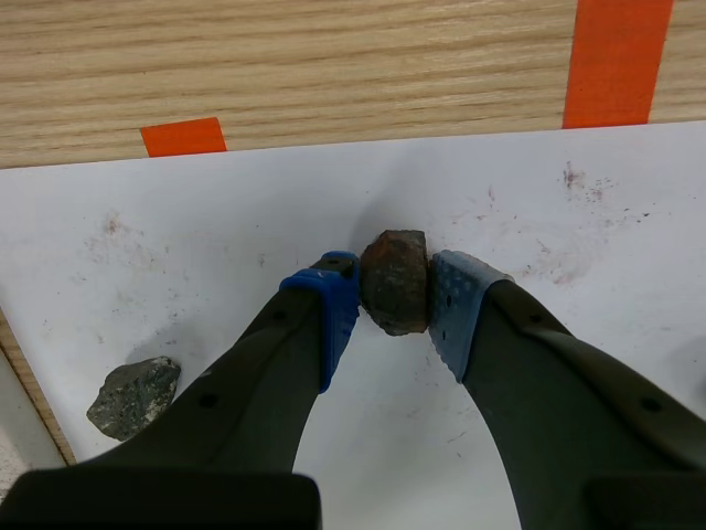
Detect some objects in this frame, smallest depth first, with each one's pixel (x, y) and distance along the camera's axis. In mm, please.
orange tape strip: [616, 60], 97 mm
orange tape strip: [204, 135], 107 mm
dark gray rock: [131, 396], 122 mm
white paper sheet: [104, 266], 123 mm

